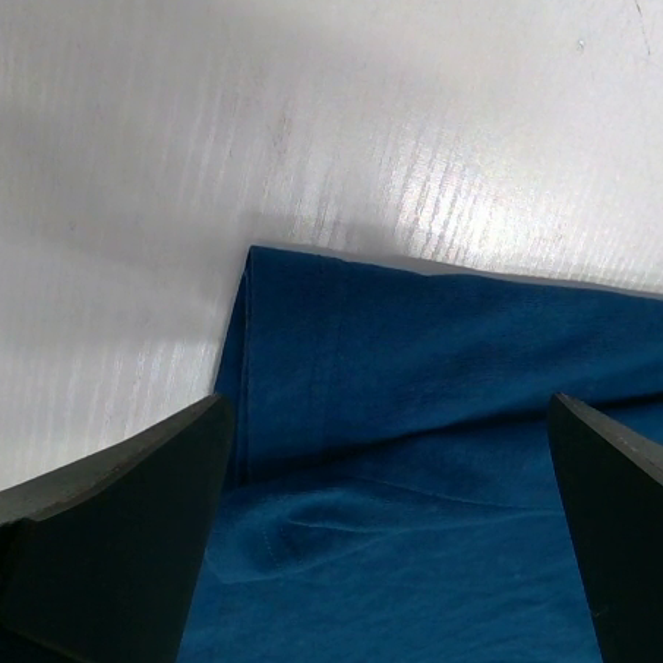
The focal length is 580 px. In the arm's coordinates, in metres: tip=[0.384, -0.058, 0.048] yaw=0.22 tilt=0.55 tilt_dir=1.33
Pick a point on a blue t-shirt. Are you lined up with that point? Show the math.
Blue t-shirt: pixel (388, 545)
Where the gripper would land: (361, 356)
Gap right in the picture ≈ 0.009 m
Gap up in the picture ≈ -0.080 m
Picture right, in the arm's axes = (cos(yaw), sin(yaw)) = (cos(0.22), sin(0.22)) = (0.976, 0.218)
Picture up, in the arm's axes = (-sin(yaw), cos(yaw)) = (-0.218, 0.976)
Move = gap right × picture right + gap up × picture up = 0.009 × (0.976, 0.218) + (-0.080) × (-0.218, 0.976) = (0.026, -0.076) m
Goal = tip + move = (0.384, -0.058) + (0.026, -0.076) = (0.410, -0.134) m
Length of the move = √(0.026² + (-0.076)²) = 0.080 m
Lined up (within 0.02 m)? 0.080 ≥ 0.02, so no
